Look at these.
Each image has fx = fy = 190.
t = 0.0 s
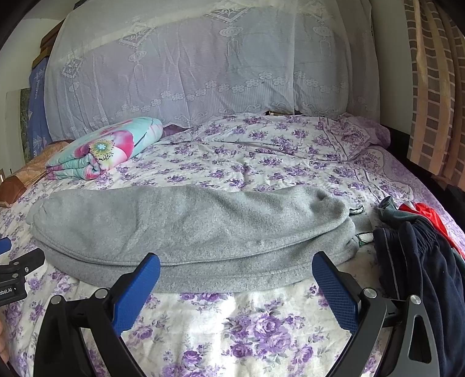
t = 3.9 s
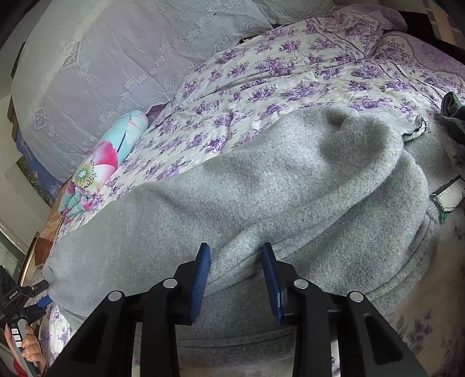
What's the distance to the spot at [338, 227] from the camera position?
around 93mm
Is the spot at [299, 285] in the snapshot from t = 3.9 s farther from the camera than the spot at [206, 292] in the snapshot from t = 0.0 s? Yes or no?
no
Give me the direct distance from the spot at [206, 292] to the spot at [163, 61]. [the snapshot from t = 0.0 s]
around 896mm
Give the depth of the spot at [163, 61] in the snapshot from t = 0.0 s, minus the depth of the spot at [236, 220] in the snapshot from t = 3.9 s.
533mm
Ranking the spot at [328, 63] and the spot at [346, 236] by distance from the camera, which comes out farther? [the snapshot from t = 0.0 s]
the spot at [328, 63]
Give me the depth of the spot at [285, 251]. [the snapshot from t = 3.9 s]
around 105mm
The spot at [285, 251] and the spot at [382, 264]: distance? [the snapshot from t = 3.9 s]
around 58mm
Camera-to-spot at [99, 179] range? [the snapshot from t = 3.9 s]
around 454mm
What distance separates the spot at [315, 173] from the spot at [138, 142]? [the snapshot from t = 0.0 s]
around 625mm
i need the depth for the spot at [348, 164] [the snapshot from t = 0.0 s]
around 542mm
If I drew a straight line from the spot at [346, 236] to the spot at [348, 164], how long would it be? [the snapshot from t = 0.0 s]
around 420mm
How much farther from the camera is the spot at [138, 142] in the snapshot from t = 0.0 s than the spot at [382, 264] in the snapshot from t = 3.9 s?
574mm
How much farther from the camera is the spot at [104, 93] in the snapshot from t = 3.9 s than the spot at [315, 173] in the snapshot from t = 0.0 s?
104mm
